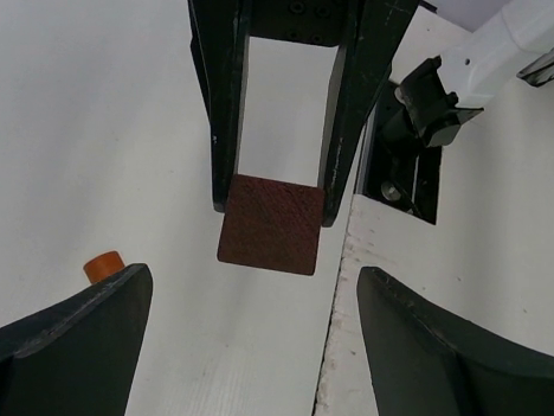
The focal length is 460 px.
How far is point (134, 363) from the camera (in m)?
0.136
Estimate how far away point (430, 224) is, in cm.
62.4
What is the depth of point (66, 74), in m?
0.511
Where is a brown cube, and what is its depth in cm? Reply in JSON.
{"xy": [271, 221], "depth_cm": 14.6}
